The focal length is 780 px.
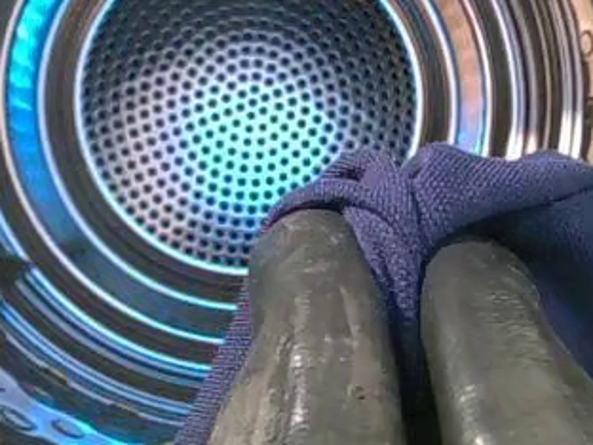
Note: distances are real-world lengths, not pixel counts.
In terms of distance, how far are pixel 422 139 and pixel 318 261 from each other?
2.224 feet

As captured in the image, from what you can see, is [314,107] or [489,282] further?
[314,107]

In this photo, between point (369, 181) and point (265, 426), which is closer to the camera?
point (265, 426)

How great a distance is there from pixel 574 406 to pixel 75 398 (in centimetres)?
64.7

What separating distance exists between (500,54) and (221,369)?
26.72 inches

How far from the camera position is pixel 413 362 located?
7.5cm

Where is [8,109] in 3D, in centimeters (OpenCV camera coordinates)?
(-25.2, -10.0, 67.9)

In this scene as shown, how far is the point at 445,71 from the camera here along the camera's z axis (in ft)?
2.39

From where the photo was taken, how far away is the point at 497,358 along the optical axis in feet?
0.21

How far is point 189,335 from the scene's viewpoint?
727 millimetres

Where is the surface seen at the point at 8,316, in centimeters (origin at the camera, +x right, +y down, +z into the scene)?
(-24.7, 8.0, 67.7)

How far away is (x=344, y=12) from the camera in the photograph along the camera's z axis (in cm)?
72.4

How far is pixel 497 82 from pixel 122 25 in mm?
353

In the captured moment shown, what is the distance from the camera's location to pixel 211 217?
73.4 cm

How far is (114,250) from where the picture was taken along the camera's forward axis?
725 millimetres

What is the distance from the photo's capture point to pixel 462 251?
0.08 meters

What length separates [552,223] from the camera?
8.7 cm

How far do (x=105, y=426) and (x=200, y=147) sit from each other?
260mm

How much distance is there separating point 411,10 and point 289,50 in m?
0.12

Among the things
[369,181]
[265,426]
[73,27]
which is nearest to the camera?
[265,426]

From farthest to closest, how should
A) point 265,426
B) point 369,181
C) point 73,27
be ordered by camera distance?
point 73,27 > point 369,181 > point 265,426

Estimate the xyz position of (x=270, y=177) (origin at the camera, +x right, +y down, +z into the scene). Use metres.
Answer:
(-0.024, -0.043, 0.736)
